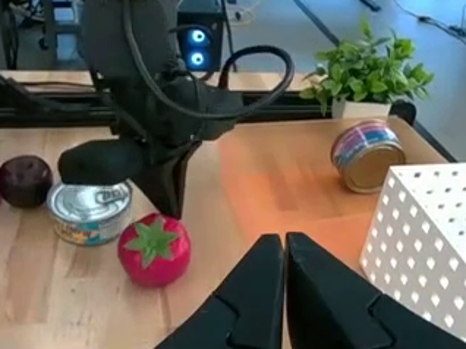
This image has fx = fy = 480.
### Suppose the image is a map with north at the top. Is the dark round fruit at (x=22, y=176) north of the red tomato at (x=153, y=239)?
yes

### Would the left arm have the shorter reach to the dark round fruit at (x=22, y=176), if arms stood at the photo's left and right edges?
yes

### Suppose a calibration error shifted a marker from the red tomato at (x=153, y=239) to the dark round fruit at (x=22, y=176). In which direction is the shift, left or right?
left

